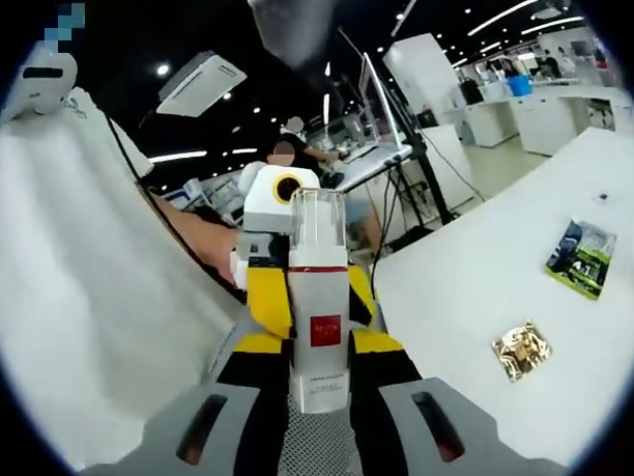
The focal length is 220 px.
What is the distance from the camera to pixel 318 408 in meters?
0.080

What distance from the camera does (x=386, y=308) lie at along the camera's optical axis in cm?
34.0

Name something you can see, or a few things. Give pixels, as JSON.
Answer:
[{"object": "white shirt", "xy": [79, 281]}]

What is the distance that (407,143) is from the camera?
0.556m

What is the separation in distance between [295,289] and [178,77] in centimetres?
281.0

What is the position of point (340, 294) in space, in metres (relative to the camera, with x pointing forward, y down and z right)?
(0.097, 0.025, 0.011)

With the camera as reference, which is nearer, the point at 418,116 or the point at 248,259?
the point at 248,259

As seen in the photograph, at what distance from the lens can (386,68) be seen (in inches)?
149.07

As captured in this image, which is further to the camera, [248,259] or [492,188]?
[492,188]

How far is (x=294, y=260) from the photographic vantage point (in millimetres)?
98

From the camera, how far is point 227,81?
2.127 m

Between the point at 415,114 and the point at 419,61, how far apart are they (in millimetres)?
1261

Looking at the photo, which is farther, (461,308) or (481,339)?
(461,308)

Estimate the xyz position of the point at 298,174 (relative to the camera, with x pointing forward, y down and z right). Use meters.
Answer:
(0.192, -0.057, -0.016)

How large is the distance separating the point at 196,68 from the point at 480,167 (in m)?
3.554

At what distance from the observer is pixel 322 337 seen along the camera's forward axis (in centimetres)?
9.1

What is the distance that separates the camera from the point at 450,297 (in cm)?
27.9

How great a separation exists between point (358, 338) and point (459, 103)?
4217 mm
